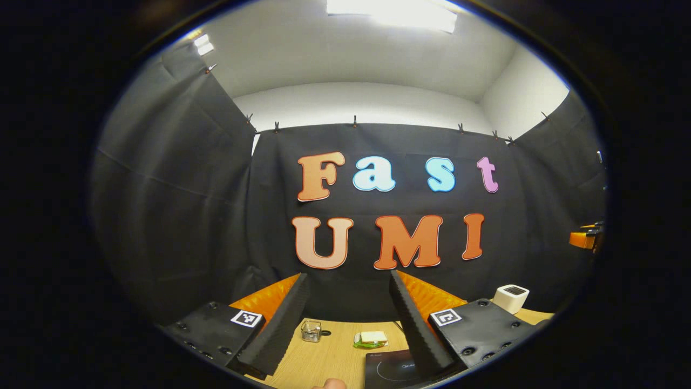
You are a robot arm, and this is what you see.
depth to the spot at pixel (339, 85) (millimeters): 2133
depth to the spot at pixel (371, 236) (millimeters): 823
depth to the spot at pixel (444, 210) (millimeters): 820
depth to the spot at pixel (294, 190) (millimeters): 949
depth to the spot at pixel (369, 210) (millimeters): 865
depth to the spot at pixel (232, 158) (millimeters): 763
